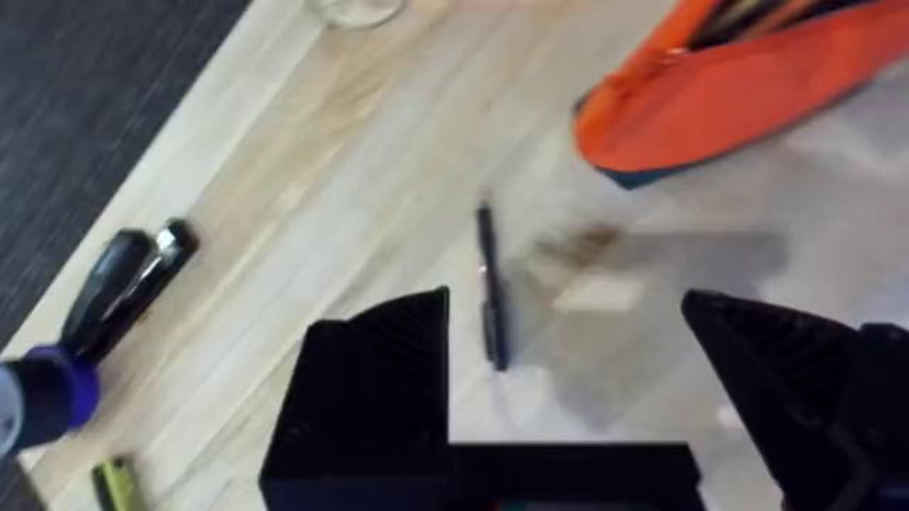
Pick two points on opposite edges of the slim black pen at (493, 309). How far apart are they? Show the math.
Real size ≈ 13.3 cm
Edges: (485, 202), (499, 371)
Size in the image = √((499 − 485)² + (371 − 202)²) = 170 px
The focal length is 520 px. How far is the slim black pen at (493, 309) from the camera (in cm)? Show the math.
Distance = focal length × real size ÷ size in the image = 520 × 13.3 ÷ 170 = 40.7 cm
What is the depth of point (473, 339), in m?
0.41
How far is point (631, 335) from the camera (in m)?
0.38
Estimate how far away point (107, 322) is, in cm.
52.3
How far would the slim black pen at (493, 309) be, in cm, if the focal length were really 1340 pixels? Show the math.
Distance = focal length × real size ÷ size in the image = 1340 × 13.3 ÷ 170 = 104.8 cm
